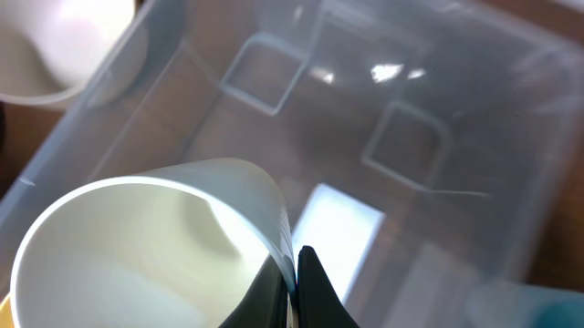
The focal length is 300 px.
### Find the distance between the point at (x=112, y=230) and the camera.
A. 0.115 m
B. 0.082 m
A

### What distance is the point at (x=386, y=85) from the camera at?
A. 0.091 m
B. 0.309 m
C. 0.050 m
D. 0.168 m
B

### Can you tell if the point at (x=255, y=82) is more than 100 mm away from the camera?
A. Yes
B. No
A

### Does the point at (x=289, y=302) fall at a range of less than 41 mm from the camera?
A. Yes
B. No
B

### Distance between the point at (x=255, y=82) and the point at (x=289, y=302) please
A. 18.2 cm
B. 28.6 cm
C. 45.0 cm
B

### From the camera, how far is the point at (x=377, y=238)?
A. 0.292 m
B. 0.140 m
A

